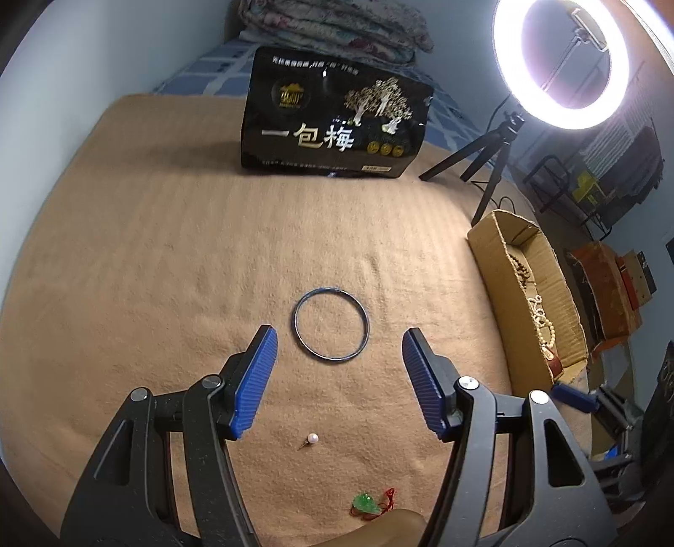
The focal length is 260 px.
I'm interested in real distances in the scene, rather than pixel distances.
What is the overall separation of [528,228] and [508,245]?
0.170 feet

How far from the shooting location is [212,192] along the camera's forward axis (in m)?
0.26

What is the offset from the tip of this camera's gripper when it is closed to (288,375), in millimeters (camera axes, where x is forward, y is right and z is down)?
(65, -40, 55)

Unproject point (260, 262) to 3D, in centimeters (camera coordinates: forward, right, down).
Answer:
(23.9, -7.2, -0.3)

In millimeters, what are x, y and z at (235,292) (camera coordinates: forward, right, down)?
(216, -89, 24)

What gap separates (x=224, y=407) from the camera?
0.07 m

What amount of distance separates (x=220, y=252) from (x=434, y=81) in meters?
1.41

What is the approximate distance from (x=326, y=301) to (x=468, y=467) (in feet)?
0.67

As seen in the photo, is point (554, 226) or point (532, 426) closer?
point (532, 426)

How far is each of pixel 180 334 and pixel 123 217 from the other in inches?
5.92

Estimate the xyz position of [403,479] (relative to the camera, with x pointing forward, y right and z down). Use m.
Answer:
(0.170, 0.060, 0.194)

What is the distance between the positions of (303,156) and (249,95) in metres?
0.10

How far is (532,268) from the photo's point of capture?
37.9 centimetres

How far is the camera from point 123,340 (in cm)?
15.7

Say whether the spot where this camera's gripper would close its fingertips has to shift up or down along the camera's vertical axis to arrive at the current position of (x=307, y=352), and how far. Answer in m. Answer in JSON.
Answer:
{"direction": "down", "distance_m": 0.039}

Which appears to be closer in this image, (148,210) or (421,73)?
(148,210)

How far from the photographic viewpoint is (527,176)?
160.1 cm

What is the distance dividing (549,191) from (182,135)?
2.78 m

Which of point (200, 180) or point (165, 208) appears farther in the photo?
point (200, 180)

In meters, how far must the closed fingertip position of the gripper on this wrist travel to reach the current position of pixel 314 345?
0.09

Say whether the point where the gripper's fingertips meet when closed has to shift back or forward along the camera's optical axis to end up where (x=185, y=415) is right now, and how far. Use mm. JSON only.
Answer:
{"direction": "back", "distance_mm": 74}

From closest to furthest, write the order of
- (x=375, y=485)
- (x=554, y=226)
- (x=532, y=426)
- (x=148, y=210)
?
(x=532, y=426), (x=375, y=485), (x=148, y=210), (x=554, y=226)

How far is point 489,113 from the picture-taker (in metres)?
1.41

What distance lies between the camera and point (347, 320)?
23.7 cm

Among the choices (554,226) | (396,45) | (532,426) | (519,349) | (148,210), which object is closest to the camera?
(532,426)

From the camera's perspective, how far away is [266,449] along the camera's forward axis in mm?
159

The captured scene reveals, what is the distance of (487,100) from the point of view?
4.329ft
